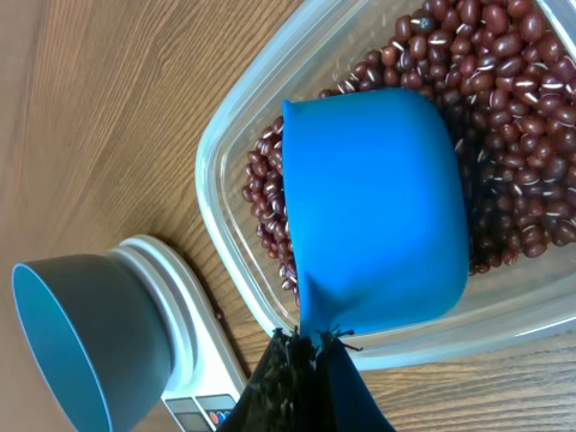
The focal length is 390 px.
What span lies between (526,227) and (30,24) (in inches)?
19.92

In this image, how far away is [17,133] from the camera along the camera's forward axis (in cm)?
56.7

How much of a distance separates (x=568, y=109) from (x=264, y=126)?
10.7 cm

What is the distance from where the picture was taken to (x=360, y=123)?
4.70 inches

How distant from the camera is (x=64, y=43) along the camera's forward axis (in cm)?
39.5

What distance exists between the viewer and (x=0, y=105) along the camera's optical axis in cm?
52.1

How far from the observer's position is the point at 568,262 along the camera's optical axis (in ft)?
0.36

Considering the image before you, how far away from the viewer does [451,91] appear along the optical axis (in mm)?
129

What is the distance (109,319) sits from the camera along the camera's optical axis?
28.6 cm

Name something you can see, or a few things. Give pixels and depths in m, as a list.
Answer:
- small blue plastic scoop [375, 204]: 0.109 m
- small dark red-brown beans [525, 109]: 0.114 m

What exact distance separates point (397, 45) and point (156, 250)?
0.27 metres

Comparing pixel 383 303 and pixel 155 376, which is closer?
pixel 383 303

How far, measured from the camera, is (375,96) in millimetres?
129

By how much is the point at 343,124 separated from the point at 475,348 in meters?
0.08

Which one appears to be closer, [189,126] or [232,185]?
[232,185]

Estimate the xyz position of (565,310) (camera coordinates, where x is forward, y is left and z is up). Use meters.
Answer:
(0.094, -0.071, -0.024)

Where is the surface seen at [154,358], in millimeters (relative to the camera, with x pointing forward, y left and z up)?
(306, 102, -109)

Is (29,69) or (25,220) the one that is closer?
(29,69)
